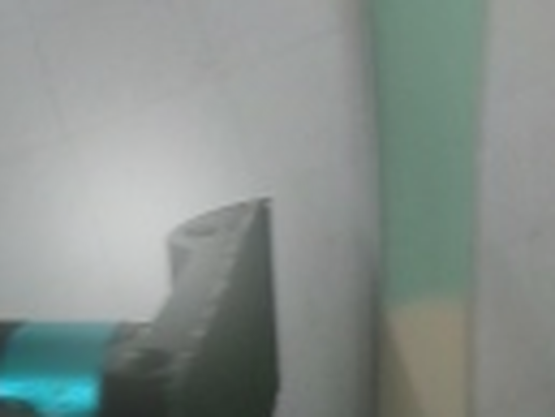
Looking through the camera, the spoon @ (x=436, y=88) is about thirteen centimetres away.
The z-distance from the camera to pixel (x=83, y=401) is eight centimetres.
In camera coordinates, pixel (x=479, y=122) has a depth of thirteen centimetres.
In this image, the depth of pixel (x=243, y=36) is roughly fourteen centimetres.
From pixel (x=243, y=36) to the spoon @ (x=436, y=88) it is three centimetres.
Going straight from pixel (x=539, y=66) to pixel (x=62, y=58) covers seven centimetres.
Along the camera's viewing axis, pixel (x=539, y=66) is thirteen centimetres out.
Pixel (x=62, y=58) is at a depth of fourteen centimetres.
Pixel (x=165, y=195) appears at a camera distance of thirteen centimetres.
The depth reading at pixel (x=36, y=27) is fifteen centimetres.
